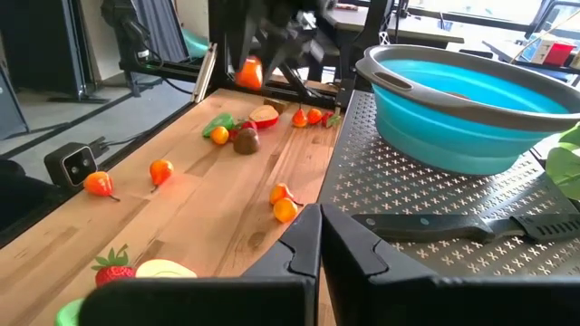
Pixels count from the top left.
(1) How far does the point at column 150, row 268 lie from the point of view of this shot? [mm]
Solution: roughly 272 mm
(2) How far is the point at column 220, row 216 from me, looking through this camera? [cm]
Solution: roughly 38.4 cm
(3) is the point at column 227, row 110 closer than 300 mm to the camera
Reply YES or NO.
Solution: NO
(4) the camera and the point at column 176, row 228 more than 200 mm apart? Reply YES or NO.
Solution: YES
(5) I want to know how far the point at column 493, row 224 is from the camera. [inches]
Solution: roughly 8.2 in
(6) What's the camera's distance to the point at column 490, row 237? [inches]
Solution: roughly 7.9 in
